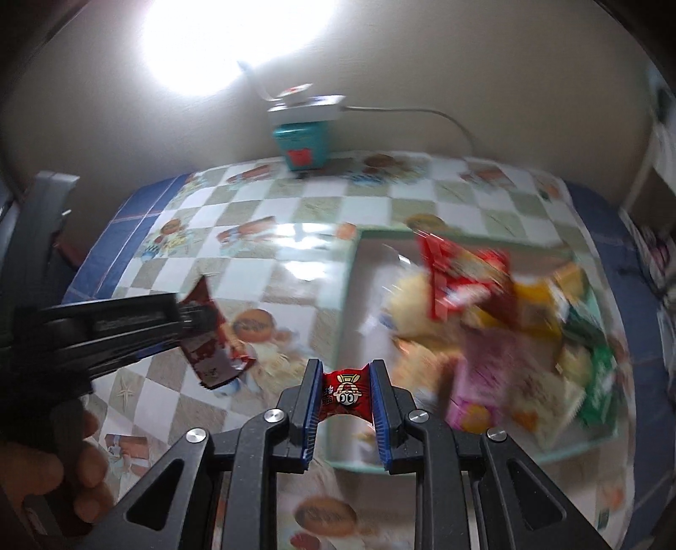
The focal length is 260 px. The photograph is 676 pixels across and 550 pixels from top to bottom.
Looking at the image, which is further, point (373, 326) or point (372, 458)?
point (373, 326)

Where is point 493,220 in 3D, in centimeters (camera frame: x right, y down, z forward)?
(20.4, -10.5, 29.9)

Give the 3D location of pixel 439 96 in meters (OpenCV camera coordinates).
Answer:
(0.157, -0.326, 0.305)

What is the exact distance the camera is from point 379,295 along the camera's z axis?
0.26m

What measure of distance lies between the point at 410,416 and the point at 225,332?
0.476 feet

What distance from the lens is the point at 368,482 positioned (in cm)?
16.8

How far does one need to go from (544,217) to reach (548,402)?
0.943 ft

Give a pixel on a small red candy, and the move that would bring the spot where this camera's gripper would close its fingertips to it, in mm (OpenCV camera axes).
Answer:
[344,391], offset (0, 2, -27)

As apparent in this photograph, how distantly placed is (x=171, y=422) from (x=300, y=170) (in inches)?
16.41

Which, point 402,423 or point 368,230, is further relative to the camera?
point 368,230

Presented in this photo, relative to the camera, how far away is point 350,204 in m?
0.34

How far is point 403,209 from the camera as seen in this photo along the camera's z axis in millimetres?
323

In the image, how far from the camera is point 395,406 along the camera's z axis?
80mm

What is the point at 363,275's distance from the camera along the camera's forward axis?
0.879ft

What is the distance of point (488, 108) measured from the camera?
29.6 centimetres

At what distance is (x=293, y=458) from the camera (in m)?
0.06

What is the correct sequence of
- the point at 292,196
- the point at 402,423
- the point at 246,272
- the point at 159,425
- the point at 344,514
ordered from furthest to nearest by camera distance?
1. the point at 292,196
2. the point at 246,272
3. the point at 159,425
4. the point at 344,514
5. the point at 402,423

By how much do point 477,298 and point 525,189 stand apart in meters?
0.33
